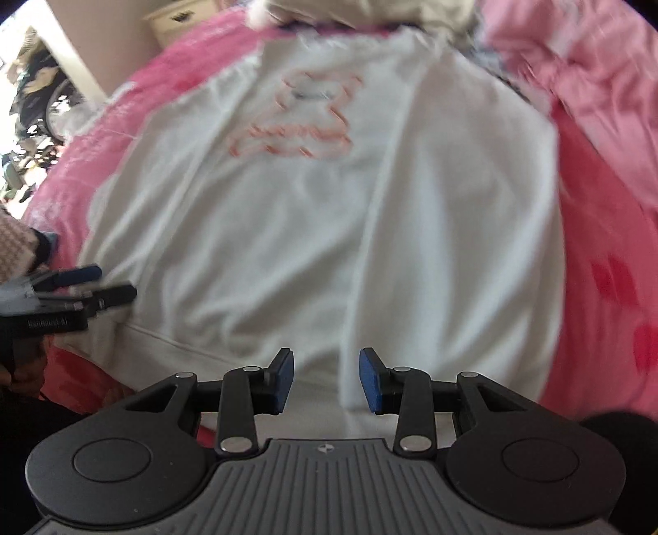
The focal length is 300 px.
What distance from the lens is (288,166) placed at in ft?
0.904

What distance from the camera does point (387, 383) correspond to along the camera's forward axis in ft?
0.301

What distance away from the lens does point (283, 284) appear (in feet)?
0.749

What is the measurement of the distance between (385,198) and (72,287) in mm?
279

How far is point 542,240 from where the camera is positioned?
19.4cm

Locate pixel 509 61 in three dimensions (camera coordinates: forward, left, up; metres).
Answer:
(0.301, -0.269, 0.325)

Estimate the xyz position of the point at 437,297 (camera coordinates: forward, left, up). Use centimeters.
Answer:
(19.7, -7.5, -1.0)

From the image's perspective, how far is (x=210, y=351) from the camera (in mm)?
230

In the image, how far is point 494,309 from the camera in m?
0.186

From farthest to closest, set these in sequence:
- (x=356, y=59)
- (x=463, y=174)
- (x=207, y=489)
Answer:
(x=356, y=59) > (x=463, y=174) > (x=207, y=489)

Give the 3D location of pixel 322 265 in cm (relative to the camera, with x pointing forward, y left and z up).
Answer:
(23.0, 0.2, 1.3)

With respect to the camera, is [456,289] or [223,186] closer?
[456,289]

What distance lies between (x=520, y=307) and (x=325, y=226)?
6.34 inches

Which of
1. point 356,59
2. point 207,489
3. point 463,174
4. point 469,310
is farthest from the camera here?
point 356,59

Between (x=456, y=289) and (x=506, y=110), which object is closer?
(x=456, y=289)

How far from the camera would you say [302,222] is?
24.9cm

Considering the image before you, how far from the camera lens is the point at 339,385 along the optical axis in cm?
19.7

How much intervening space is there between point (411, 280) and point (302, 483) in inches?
6.94

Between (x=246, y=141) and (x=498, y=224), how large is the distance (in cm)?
26.3

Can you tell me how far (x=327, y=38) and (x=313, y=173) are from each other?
1.100 feet

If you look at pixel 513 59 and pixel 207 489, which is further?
pixel 513 59

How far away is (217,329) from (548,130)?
0.384m

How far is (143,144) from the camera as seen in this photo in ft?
1.155
